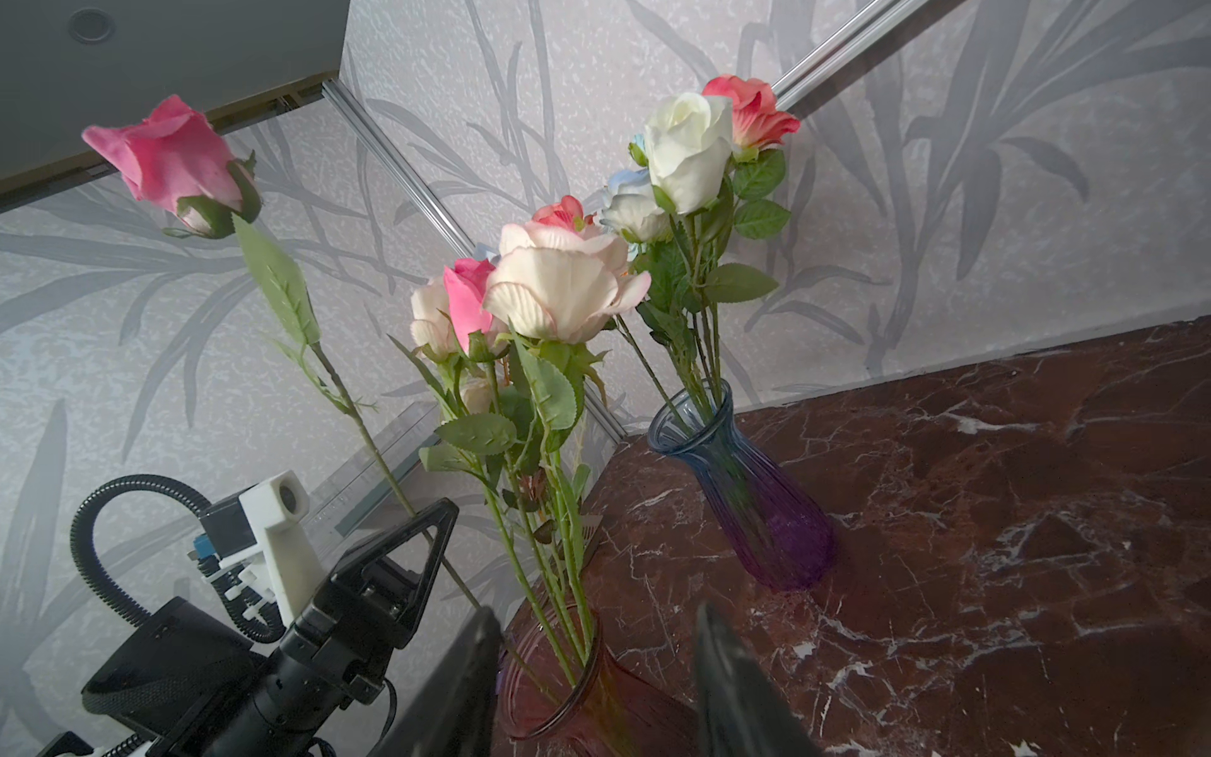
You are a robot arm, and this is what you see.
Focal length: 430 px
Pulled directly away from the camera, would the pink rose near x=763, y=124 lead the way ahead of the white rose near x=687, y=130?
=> yes
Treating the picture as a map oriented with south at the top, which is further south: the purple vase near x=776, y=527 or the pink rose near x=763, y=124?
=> the pink rose
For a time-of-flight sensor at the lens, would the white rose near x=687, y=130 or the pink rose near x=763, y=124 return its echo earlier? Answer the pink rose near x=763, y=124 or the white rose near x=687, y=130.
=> the white rose
